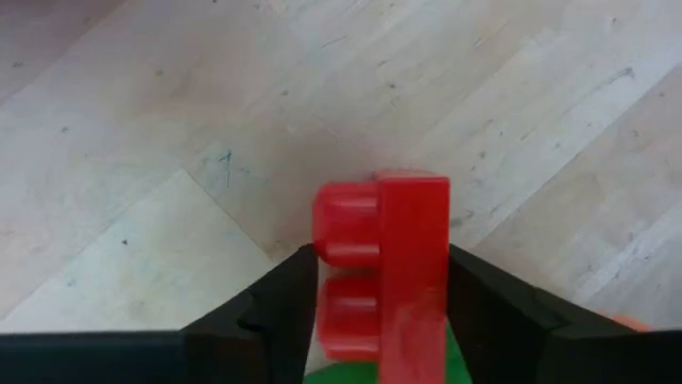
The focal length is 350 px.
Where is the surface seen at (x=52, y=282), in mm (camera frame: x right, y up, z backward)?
(-92, -27, -107)

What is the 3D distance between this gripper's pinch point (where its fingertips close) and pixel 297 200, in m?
0.03

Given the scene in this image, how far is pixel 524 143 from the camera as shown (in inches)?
4.97

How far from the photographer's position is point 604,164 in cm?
13.3

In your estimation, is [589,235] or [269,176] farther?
[589,235]

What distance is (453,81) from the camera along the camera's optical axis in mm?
119

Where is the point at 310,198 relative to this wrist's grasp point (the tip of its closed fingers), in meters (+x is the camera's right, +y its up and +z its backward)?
(-0.021, 0.018, -0.007)

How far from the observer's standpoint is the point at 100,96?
10.3 centimetres

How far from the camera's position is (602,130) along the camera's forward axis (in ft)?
0.43

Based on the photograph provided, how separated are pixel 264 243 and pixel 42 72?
8.2 cm

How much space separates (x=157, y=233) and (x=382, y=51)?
0.309 feet

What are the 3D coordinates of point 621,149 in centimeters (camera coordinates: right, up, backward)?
(10.8, 1.8, -13.3)

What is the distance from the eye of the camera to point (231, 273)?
0.12 m

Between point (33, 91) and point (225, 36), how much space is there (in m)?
0.06

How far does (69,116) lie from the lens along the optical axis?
0.335ft

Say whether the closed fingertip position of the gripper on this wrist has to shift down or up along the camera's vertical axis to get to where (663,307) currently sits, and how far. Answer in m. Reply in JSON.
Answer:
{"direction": "down", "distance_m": 0.029}

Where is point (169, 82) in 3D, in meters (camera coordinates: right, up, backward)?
(-0.053, 0.035, -0.105)

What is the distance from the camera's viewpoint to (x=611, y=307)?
5.61 inches

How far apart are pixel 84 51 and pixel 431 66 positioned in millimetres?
107

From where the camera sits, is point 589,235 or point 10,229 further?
point 589,235

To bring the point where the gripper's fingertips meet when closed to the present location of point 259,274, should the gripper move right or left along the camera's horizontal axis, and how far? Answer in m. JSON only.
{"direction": "left", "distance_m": 0.039}

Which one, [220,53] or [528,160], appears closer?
[220,53]

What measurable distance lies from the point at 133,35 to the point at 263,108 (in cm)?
4.3

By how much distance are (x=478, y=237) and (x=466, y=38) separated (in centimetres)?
7.1

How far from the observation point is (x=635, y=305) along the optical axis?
0.14m
